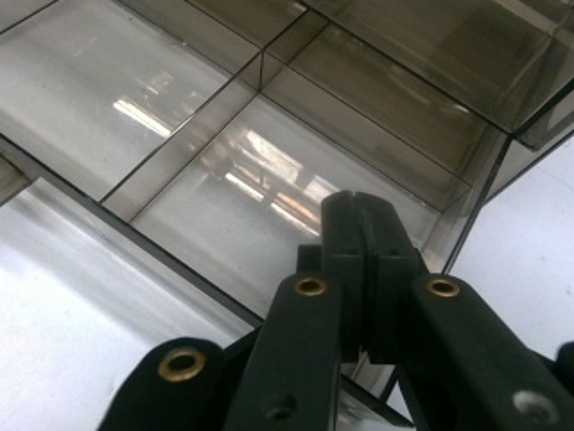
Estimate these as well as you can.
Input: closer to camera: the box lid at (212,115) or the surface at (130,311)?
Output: surface at (130,311)
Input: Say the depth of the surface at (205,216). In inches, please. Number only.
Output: 4.5
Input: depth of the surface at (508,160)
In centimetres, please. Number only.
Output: 9.9
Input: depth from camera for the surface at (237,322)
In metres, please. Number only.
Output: 0.100
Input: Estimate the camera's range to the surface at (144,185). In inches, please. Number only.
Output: 4.6
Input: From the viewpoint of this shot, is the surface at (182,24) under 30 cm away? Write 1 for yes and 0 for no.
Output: 1
